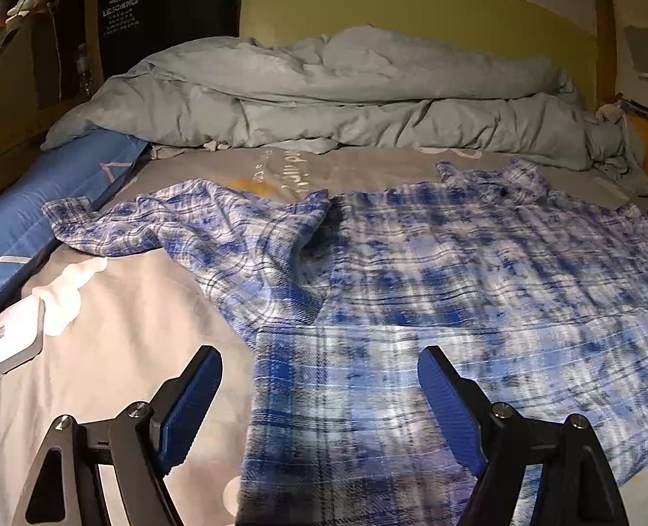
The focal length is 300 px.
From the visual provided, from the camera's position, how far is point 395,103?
1.762 feet

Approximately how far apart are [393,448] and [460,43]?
1.078 metres

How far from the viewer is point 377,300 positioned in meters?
0.230

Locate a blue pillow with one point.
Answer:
(32, 224)

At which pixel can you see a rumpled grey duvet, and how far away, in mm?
[345, 89], 500 mm

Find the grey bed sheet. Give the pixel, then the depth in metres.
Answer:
(128, 330), 0.196 metres

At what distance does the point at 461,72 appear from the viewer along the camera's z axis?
0.497m

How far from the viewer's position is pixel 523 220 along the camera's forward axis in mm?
321

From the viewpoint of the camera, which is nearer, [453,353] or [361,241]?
[453,353]

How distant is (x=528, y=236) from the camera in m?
0.293

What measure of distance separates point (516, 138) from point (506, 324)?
53.3cm

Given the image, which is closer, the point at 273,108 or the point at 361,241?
the point at 361,241

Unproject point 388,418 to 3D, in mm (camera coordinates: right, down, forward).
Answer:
(32, 76, 128)

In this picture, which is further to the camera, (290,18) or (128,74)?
(290,18)

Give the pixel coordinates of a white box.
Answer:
(7,340)

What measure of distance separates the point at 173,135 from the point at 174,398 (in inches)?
26.19

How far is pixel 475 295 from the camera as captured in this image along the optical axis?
0.228 meters

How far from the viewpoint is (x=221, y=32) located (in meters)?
0.668

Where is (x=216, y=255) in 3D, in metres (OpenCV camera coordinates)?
(-0.098, -0.007, 0.259)

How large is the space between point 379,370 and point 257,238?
0.139 metres

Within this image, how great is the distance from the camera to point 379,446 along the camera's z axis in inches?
4.57
